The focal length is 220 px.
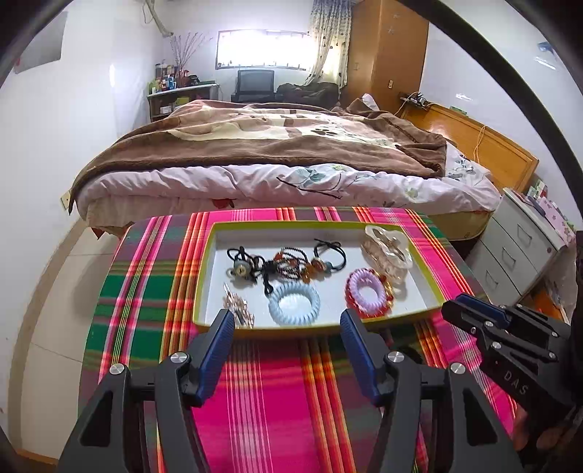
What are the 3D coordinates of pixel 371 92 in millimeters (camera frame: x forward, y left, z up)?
(1570, -765, 1510)

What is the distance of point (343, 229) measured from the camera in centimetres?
31.2

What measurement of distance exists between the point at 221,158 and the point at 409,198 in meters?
0.62

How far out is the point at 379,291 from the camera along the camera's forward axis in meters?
0.26

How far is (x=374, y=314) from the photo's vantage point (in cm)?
23.2

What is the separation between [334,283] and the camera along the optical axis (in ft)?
0.87

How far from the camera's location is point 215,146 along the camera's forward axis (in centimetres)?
69.4

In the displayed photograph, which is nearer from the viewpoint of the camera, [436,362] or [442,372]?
[442,372]

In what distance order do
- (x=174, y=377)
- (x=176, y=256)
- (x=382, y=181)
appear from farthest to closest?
(x=382, y=181)
(x=176, y=256)
(x=174, y=377)

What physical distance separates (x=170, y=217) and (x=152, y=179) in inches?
11.75

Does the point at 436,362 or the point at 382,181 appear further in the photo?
the point at 382,181

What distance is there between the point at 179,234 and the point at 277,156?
18.72 inches

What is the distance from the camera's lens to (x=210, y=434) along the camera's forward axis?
0.14 metres

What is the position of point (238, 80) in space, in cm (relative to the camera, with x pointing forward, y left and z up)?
(191.9, 57.6, 197.2)

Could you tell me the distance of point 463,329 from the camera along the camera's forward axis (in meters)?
0.12

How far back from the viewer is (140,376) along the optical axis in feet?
0.21

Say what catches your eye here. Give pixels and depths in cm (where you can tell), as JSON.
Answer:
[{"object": "light blue spiral tie", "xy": [276, 304]}, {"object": "plaid-covered table", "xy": [146, 291], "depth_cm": 23.2}, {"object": "green-rimmed white tray", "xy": [202, 284], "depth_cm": 22.6}, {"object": "bed", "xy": [273, 175], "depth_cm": 59.2}, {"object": "gold clip", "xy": [239, 306], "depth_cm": 22.7}, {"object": "purple spiral tie", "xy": [352, 291]}]

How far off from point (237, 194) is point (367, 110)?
1.70 m
